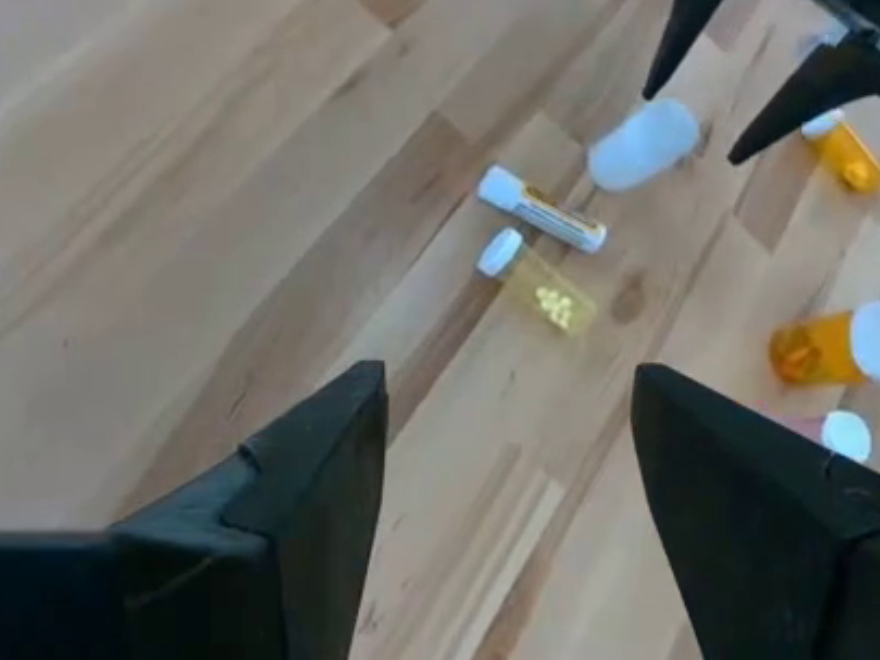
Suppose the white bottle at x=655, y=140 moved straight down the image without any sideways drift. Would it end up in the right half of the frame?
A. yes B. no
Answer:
A.
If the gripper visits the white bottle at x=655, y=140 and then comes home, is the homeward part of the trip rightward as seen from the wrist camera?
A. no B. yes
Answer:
A.
